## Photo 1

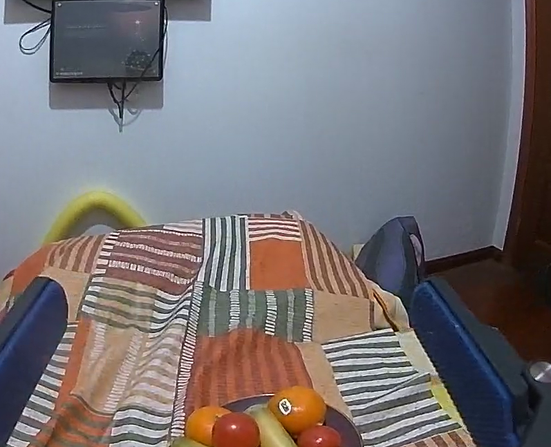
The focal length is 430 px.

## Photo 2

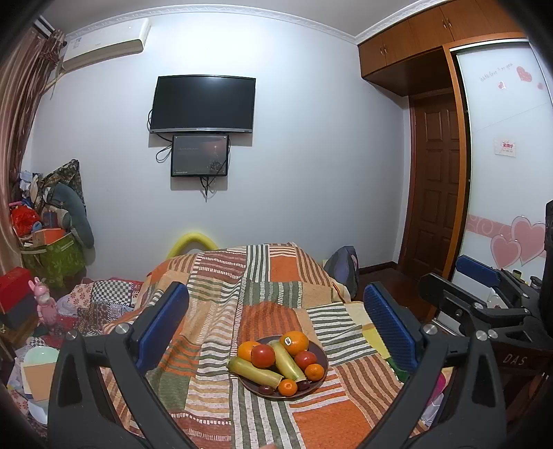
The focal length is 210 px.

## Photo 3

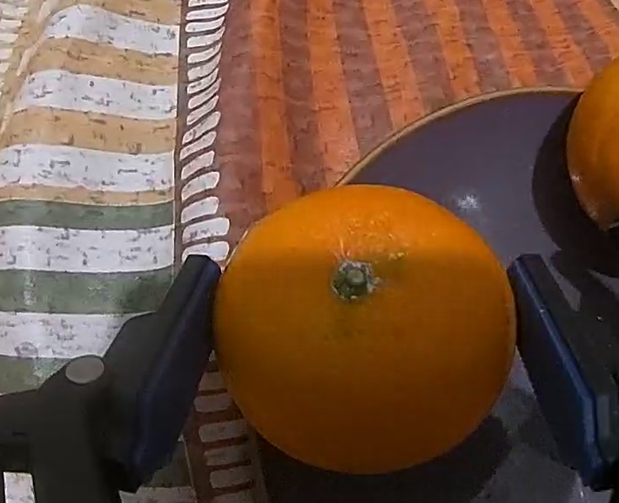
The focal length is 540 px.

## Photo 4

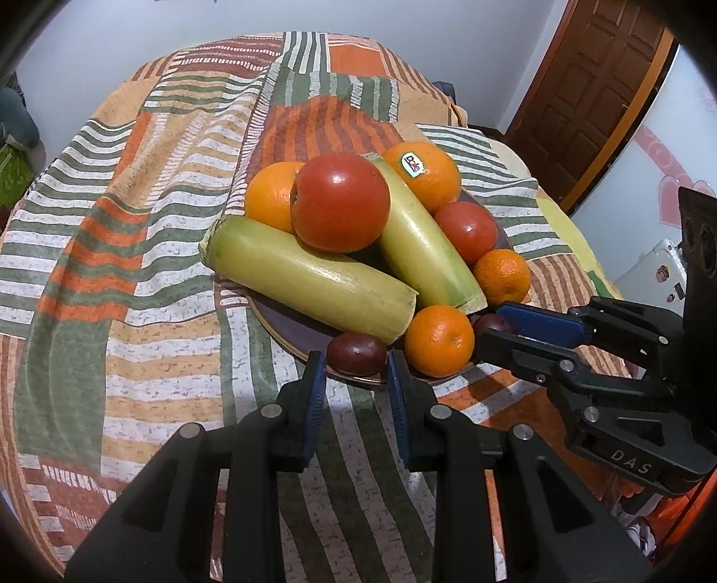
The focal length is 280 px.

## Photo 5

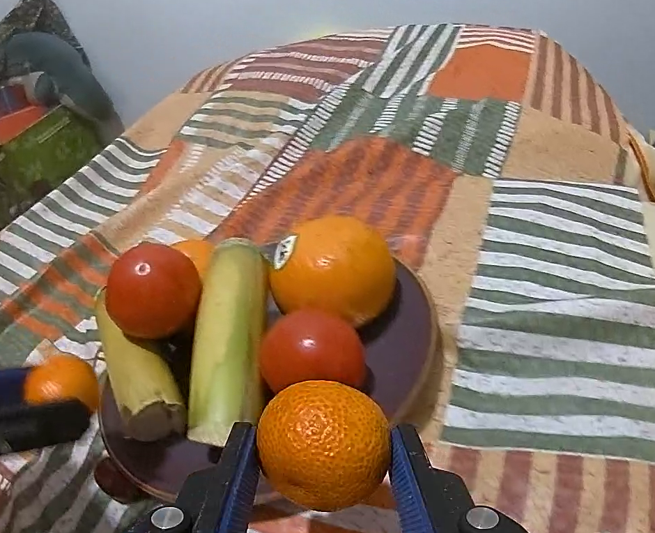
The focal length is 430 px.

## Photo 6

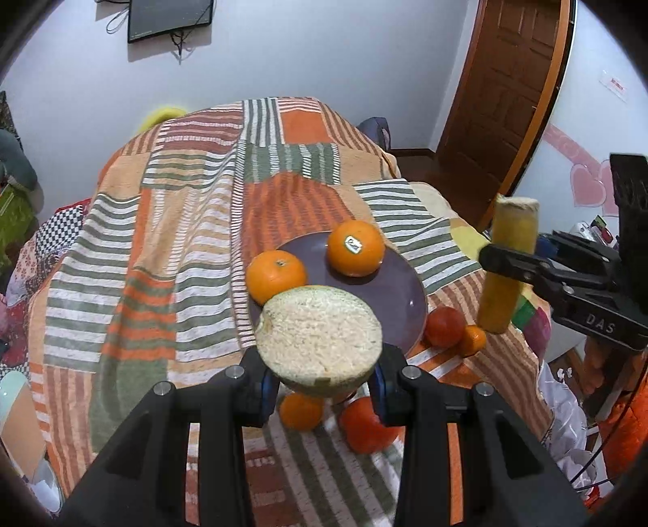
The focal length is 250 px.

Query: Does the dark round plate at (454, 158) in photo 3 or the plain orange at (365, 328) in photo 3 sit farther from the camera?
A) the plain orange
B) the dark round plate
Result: B)
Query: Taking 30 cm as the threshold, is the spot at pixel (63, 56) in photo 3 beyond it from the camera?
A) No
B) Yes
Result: A)
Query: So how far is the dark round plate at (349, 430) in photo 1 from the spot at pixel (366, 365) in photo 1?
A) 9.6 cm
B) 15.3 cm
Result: B)
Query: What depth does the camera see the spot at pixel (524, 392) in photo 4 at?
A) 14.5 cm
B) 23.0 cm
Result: A)
